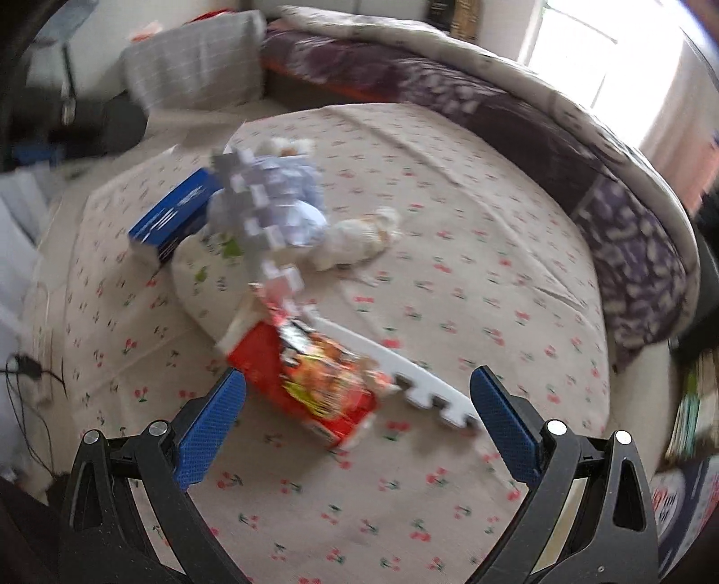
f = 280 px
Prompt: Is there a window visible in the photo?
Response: Yes, at the upper right.

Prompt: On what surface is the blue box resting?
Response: The blue box is resting on the table covered with a patterned cloth.

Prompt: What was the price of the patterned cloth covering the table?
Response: The photo cannot show that.

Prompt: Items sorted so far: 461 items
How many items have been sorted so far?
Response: A total of 461 items have been sorted so far.

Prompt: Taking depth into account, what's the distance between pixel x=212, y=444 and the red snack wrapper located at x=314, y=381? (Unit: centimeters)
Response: 6.4 cm.

